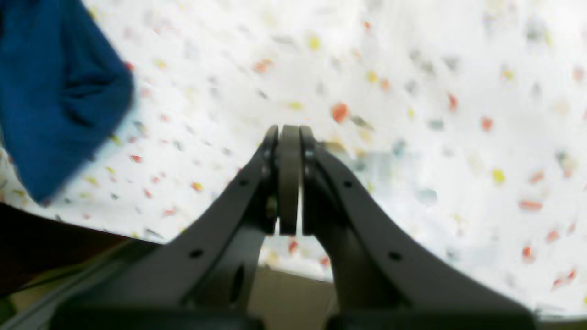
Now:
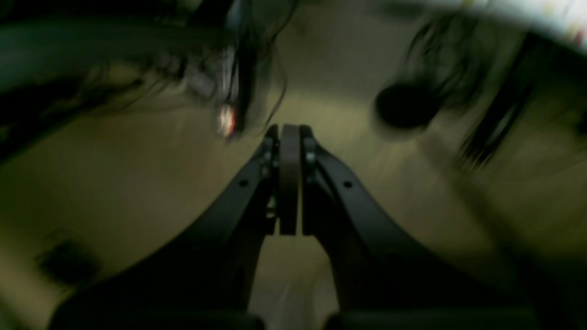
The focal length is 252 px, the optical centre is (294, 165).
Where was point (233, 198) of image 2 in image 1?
on the gripper
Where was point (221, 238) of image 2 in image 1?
on the gripper
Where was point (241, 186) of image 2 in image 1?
on the gripper
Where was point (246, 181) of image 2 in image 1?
on the gripper
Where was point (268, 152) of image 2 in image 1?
on the gripper
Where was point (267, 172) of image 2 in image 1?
on the gripper
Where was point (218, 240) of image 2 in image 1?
on the gripper
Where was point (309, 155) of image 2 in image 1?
on the gripper
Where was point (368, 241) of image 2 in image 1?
on the gripper
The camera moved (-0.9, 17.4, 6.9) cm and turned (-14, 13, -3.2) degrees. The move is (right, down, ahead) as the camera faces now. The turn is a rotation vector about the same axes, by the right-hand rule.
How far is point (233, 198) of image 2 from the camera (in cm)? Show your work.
Same point in image 1: it moves with the camera, so can't triangulate
Depth by eye ≈ 7.6 cm
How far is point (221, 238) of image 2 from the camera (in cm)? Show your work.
Same point in image 1: it moves with the camera, so can't triangulate
Depth by eye ≈ 6.2 cm
